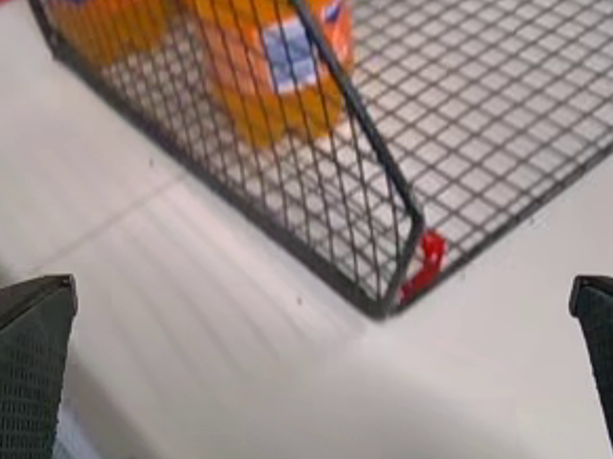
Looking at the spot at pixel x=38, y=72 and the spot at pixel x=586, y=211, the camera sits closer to the spot at pixel x=586, y=211.
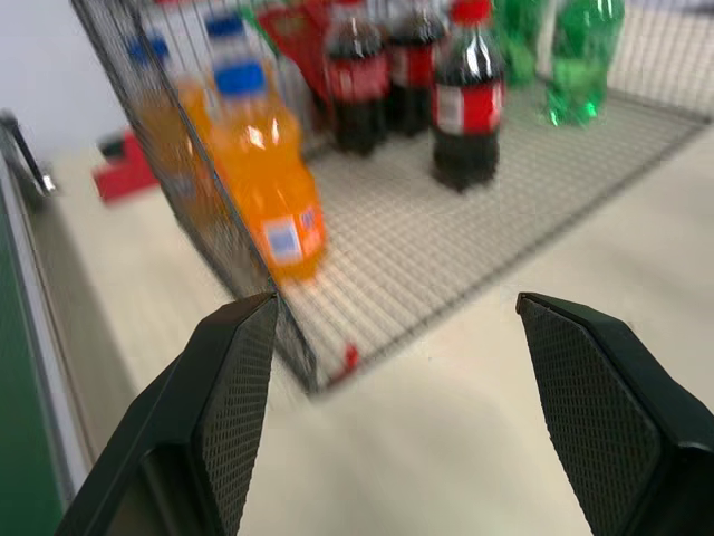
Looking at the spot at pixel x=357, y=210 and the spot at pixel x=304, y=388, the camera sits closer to the spot at pixel x=304, y=388.
